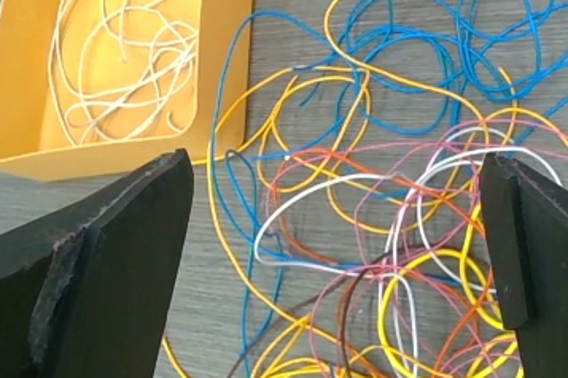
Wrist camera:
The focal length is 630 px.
**Is a rightward move of the yellow rectangular plastic tray near (18, 138) required to bring it in line with the stationary gripper? Answer in JSON.**
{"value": true}

**i'm wondering: would 12 inches forward leave the fingertips short of the yellow rectangular plastic tray near (18, 138)? Answer in JSON.**
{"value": false}

